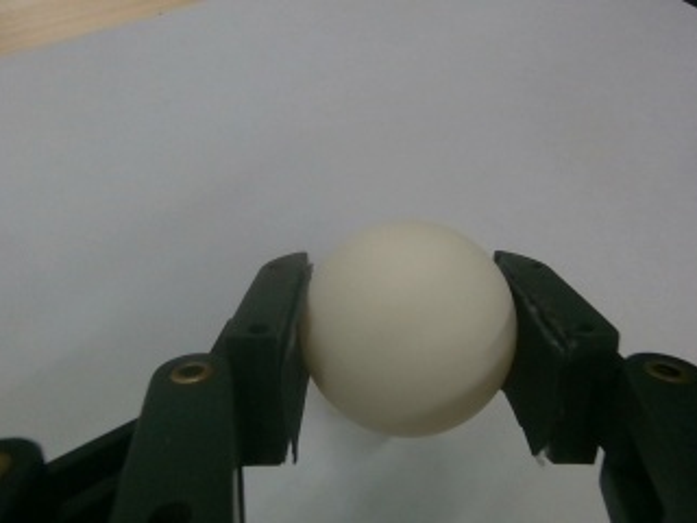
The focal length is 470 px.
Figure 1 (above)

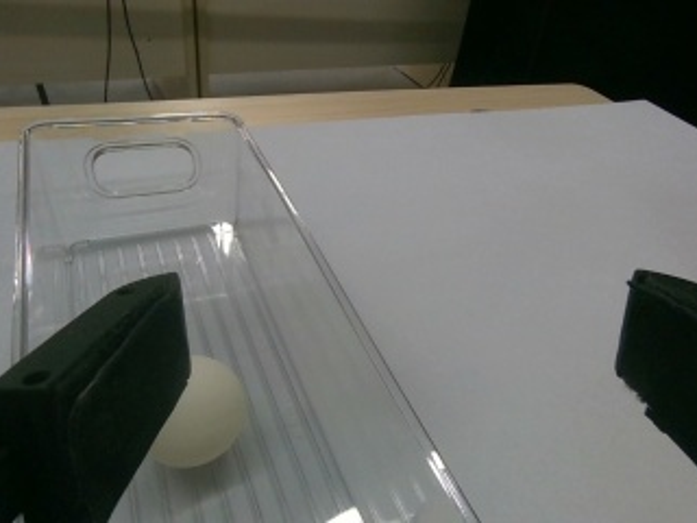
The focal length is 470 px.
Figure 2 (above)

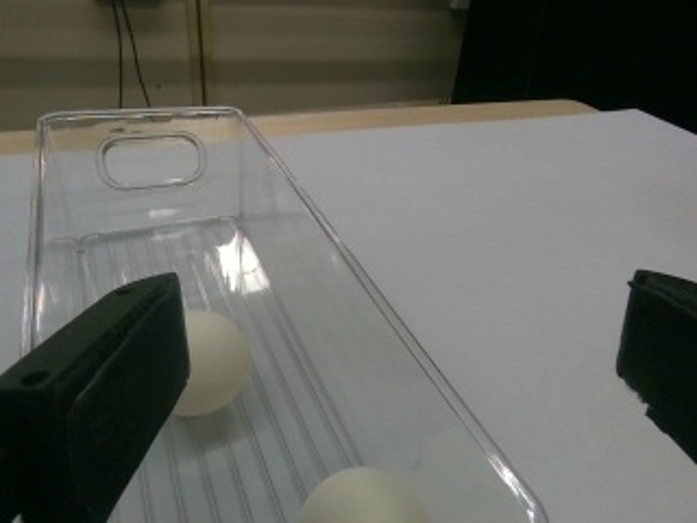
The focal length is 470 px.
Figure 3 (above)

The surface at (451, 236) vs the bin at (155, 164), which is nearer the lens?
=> The bin at (155, 164).
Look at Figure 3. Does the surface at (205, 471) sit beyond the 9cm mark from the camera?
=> Yes.
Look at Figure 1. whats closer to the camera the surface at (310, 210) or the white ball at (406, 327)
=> The white ball at (406, 327).
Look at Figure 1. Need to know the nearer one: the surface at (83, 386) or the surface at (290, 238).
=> The surface at (83, 386).
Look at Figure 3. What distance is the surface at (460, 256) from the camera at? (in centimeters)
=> 30.8cm.
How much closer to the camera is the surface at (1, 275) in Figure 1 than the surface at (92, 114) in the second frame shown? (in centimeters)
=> 21.7cm.
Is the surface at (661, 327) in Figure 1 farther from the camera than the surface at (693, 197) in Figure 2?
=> No.
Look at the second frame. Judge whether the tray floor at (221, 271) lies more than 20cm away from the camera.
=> Yes.
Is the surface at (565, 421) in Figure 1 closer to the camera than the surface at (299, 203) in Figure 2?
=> Yes.
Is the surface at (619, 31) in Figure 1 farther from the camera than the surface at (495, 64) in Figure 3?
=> No.
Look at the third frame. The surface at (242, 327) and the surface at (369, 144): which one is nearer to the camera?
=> The surface at (242, 327).
